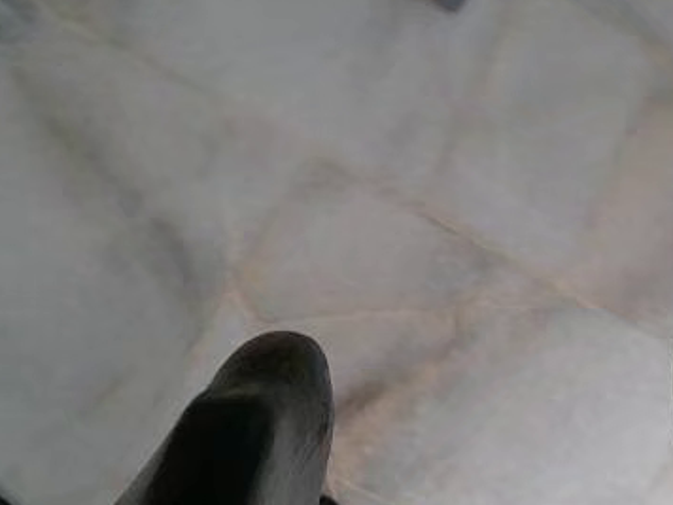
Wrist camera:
Operator: Need the farther of the surface at 592,468 and the surface at 399,78 from the camera.
Robot: the surface at 399,78
Operator: How far is the surface at 384,216 from me, looking through this camera?
Robot: about 715 millimetres
Operator: Work out how far the surface at 182,93 is from the camera's viewpoint.
Robot: about 771 millimetres
Operator: Depth of the surface at 165,174 from the viewer?
Robot: about 747 millimetres
Operator: Need depth of the surface at 430,248 from the camera.
Robot: about 703 millimetres
